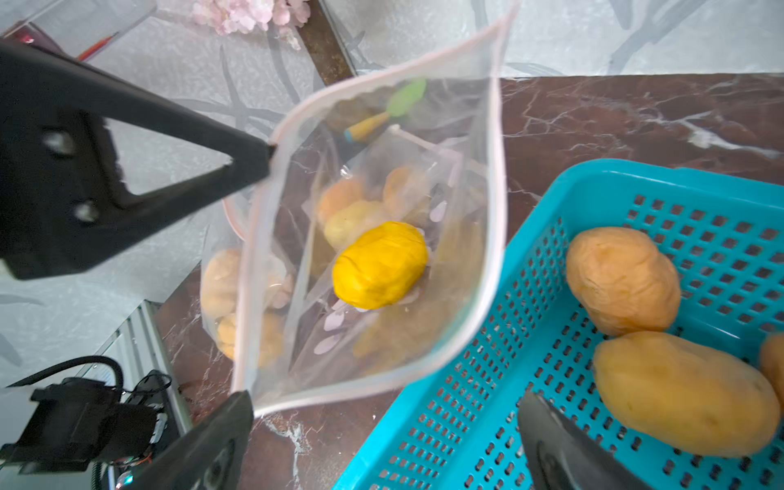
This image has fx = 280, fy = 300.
delta to the teal basket at 445,439 (gripper frame): right: 49 mm, then down: 140 mm, then forward: 71 mm
the wrinkled yellow potato at 682,392 lateral side relative to the gripper: right
